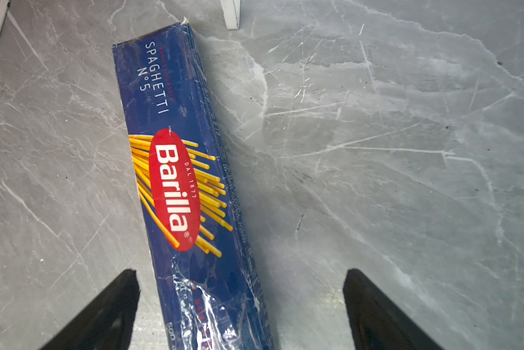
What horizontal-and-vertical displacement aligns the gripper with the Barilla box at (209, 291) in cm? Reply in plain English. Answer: Move 2.0 cm left and 5.3 cm down.
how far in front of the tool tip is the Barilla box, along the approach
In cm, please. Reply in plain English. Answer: The Barilla box is 3.1 cm ahead.
